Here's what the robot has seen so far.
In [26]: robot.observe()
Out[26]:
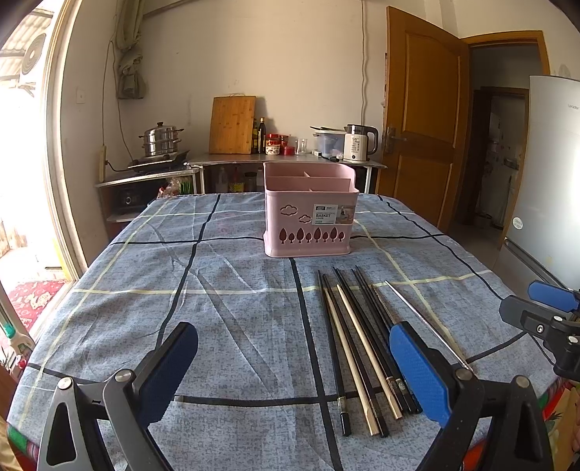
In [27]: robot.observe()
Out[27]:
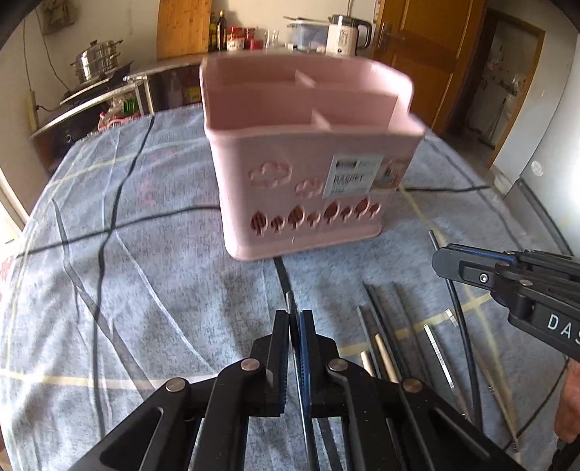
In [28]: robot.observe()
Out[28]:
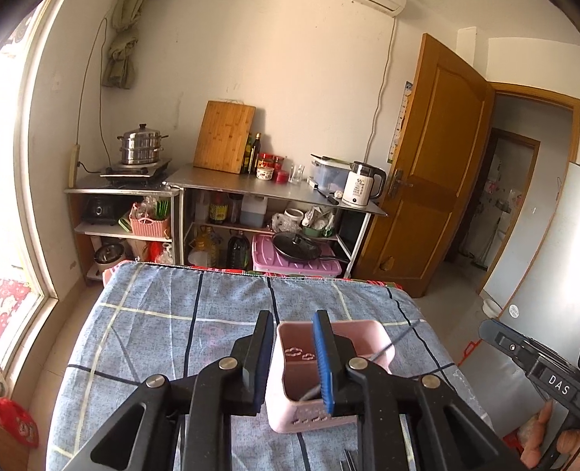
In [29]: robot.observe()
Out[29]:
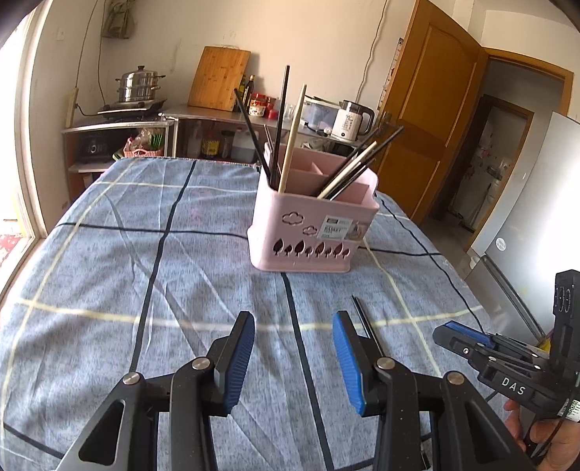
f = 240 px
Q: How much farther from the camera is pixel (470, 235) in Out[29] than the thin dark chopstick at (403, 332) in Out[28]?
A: 2.535 m
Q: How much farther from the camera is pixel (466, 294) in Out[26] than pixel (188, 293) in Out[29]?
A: 0.059 m
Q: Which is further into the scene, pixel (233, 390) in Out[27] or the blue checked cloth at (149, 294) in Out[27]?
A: the blue checked cloth at (149, 294) in Out[27]
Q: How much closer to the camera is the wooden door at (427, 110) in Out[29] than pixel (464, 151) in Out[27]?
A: 0.864 m
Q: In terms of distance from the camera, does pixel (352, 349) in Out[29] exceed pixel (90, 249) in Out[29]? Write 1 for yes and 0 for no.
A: 0
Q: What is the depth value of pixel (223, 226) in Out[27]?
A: 0.213 m
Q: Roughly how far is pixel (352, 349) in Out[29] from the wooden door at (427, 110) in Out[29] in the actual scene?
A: 1.756 m
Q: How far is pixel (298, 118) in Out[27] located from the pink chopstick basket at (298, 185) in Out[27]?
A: 0.051 m
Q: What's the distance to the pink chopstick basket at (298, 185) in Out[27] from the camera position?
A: 0.152 m
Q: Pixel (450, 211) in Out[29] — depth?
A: 2.973 m
